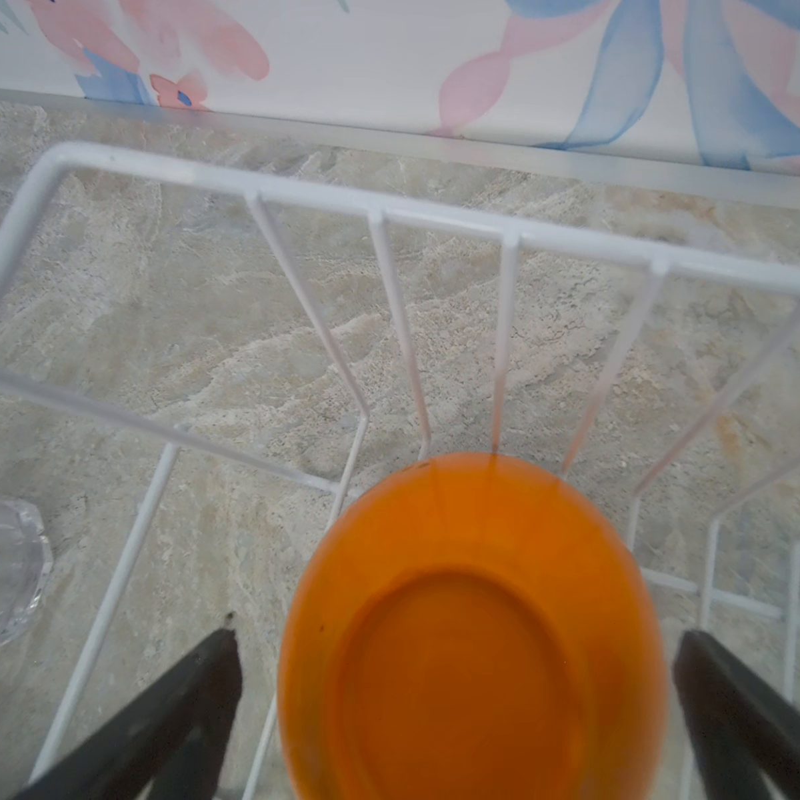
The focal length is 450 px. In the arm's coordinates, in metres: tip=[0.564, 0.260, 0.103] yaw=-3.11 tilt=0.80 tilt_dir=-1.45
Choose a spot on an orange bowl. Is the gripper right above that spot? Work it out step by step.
Orange bowl: pixel (473, 671)
Going straight down, the gripper lands at: (454, 654)
Offset right in the image ~ 0.004 m
Offset up in the image ~ -0.003 m
Image right, in the arm's axes = (cos(yaw), sin(yaw)) = (cos(-3.11), sin(-3.11)) = (-1.000, -0.032)
Image up, in the arm's axes = (-sin(yaw), cos(yaw)) = (0.032, -1.000)
Move = offset right * image right + offset up * image up = 0.004 * (-1.000, -0.032) + (-0.003) * (0.032, -1.000) = (-0.004, 0.003) m
New position = tip + move = (0.564, 0.260) + (-0.004, 0.003) = (0.560, 0.263) m
Length of the move = sqrt((-0.004)**2 + 0.003**2) = 0.005 m
Lined up (within 0.02 m)? 0.005 < 0.02, so yes
